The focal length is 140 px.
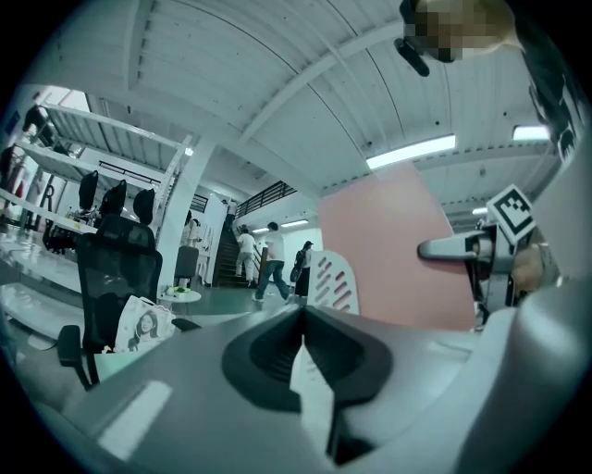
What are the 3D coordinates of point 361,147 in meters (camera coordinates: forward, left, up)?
(1.831, -0.952, 1.372)

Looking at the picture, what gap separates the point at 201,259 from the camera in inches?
124.30

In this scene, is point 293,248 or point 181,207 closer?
point 181,207

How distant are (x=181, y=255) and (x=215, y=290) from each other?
5.638 feet

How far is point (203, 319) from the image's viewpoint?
53.87 inches

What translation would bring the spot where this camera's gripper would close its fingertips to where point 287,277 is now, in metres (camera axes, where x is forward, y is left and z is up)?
(4.601, 0.425, -1.353)

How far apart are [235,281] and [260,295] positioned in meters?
1.288

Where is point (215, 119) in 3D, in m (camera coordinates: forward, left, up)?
(1.465, 1.203, 1.673)

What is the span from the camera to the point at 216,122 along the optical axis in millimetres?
1493

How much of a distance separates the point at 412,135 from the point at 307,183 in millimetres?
2045

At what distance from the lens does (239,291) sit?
10.198 feet

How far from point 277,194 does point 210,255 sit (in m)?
2.759

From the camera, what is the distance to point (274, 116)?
1504 mm

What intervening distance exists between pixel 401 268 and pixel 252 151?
7.986ft

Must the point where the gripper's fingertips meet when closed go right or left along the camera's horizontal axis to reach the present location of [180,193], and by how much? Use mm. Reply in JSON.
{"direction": "left", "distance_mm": 1357}

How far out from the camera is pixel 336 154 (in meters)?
2.066

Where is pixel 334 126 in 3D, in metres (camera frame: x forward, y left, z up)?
(1.578, -0.477, 1.503)

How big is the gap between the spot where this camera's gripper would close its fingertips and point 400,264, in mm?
172

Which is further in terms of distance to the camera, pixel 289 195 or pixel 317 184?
pixel 289 195

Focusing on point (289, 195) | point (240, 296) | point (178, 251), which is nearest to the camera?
point (178, 251)

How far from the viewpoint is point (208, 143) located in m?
1.505

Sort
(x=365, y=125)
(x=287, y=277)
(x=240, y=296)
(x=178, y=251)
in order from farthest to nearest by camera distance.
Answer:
(x=287, y=277) > (x=240, y=296) > (x=365, y=125) > (x=178, y=251)

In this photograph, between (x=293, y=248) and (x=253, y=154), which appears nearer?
(x=253, y=154)

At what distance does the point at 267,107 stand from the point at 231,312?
9.044 ft

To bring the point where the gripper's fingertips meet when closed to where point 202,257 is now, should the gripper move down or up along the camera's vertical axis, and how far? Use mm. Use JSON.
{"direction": "down", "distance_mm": 492}

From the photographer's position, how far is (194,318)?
1326 mm

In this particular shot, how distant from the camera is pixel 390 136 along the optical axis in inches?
59.71
